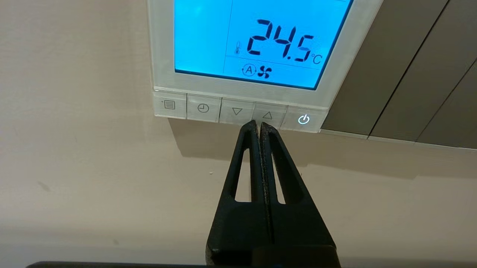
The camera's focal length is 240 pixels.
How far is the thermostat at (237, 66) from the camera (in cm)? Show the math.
Actual span ≈ 8.6 cm
Edges: (152, 66), (349, 66)
Apparent span = 349 - 152 = 197 px
Depth = focal length · actual span / apparent span = 240 · 8.6 / 197 = 10.5 cm
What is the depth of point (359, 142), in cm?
15.7
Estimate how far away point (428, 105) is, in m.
0.12
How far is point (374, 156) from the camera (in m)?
0.17
